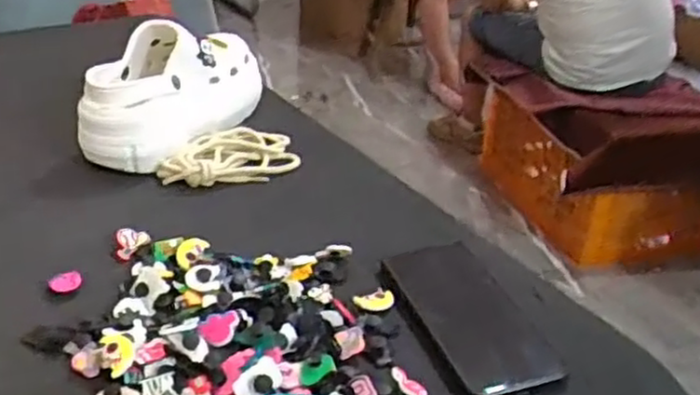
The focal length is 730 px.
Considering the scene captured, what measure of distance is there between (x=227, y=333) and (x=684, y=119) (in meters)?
1.842

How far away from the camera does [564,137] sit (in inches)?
76.69

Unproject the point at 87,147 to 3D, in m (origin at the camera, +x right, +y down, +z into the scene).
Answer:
(-0.255, -0.048, 0.706)

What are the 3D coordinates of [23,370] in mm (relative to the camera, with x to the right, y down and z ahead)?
(-217, 115, 483)

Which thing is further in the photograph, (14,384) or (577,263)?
(577,263)

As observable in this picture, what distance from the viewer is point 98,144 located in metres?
0.701

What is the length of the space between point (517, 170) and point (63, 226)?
74.53 inches

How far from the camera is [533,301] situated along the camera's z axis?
54.0 cm

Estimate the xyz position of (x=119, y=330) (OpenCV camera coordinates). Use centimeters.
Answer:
(-15.5, 8.9, 49.0)

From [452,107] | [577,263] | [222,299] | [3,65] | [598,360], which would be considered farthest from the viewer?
[452,107]

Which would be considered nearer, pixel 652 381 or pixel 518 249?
pixel 652 381

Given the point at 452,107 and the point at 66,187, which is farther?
the point at 452,107

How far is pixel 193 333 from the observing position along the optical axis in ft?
1.575

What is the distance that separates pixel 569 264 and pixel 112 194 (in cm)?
153.4

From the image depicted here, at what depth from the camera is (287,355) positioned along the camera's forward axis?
0.492 m

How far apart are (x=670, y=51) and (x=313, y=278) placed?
1.653m

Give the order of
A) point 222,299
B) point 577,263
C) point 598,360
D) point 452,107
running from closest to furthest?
point 598,360
point 222,299
point 577,263
point 452,107

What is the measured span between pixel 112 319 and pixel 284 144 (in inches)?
12.49

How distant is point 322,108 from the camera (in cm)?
264.8

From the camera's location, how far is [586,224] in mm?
1879

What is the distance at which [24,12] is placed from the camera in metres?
1.614

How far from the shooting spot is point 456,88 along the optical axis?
8.864 feet

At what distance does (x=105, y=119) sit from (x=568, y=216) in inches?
59.13
